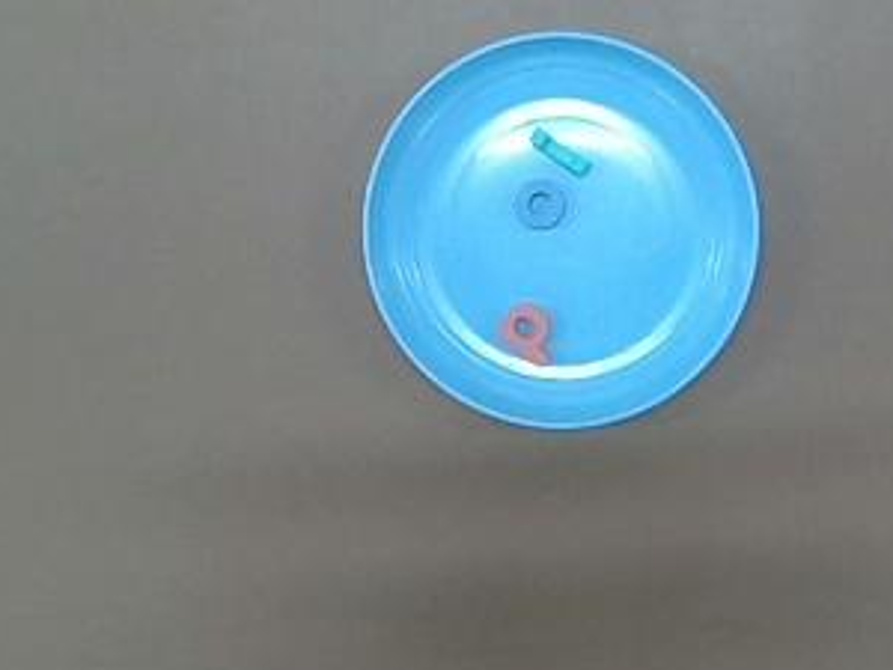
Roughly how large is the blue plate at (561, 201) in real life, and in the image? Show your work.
Physical span ≈ 19.6 cm
Edges: (561, 34), (561, 427)
Apparent span = 427 − 34 = 393 px
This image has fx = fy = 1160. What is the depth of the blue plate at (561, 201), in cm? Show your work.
Distance = focal length × physical span / apparent span = 1160 × 19.6 / 393 = 57.9 cm
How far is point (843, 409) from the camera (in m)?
0.611
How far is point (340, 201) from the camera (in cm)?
60.1
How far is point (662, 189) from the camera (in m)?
0.586
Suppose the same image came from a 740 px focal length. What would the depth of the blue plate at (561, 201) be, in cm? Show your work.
Distance = focal length × physical span / apparent span = 740 × 19.6 / 393 = 36.9 cm
